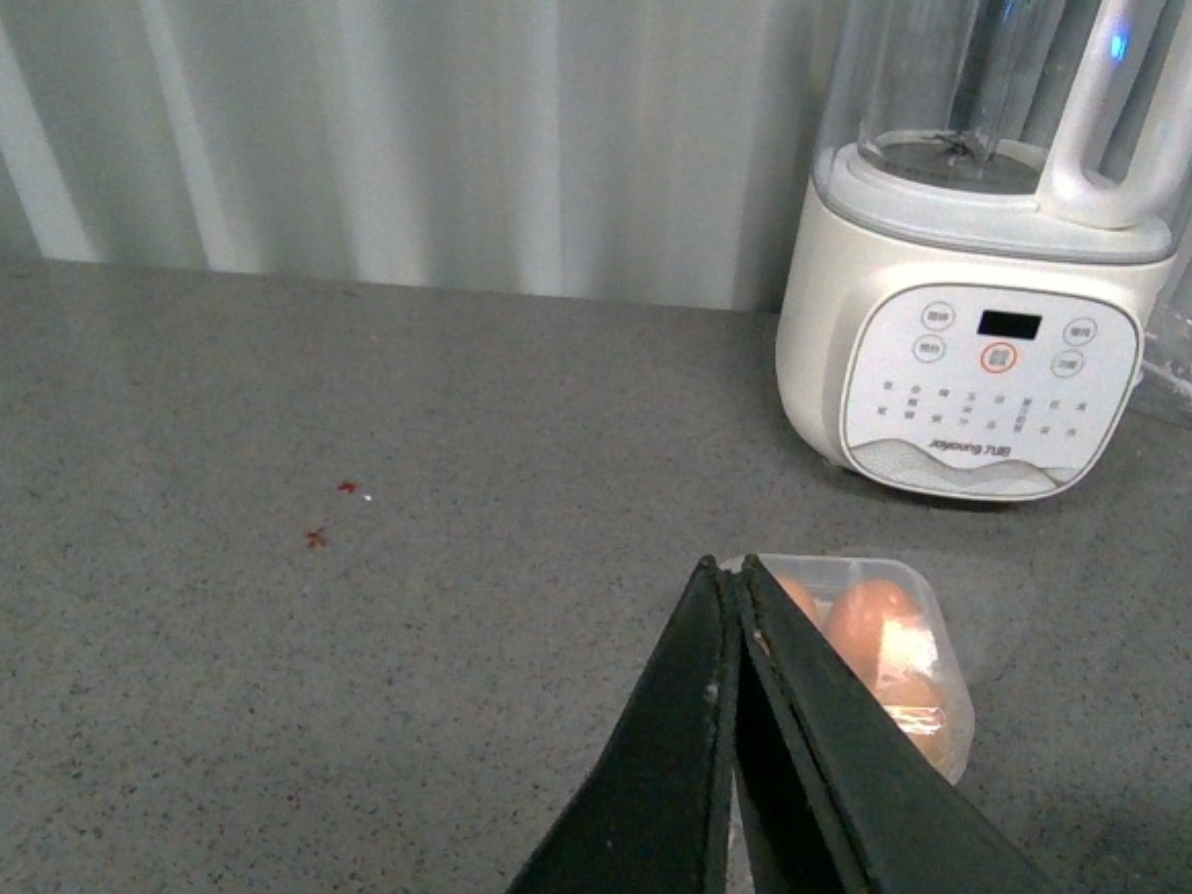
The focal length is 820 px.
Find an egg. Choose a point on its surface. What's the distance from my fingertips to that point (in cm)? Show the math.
Where the fingertips would meet: at (715, 587), depth ≈ 10.2 cm
Egg: at (875, 622), depth ≈ 34.5 cm
Forward = object depth - fingertip depth = 34.5 - 10.2 = 24.3 cm
Right of the fingertips ≈ 8.9 cm
Down from the fingertips ≈ 6.6 cm
Total distance = √(forward² + right² + down²) = √(24.3² + 8.9² + 6.6²) = 26.7 cm
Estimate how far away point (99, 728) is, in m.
0.343
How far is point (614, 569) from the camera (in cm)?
44.0
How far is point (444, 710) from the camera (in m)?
0.359
